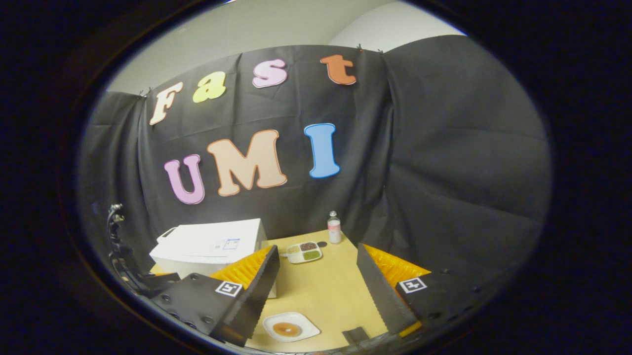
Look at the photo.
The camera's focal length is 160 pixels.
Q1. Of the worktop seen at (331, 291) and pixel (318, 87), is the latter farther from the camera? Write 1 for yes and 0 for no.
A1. 1

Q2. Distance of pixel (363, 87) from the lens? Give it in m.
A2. The camera is 0.775 m from pixel (363, 87).

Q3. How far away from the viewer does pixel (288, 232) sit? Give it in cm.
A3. Its depth is about 85.4 cm.

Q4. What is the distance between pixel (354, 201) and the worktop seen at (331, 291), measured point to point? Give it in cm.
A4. About 59.2 cm, straight-line.

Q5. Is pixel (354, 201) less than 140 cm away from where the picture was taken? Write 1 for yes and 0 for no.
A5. 1

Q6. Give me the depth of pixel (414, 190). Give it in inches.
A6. Approximately 28.0 in.

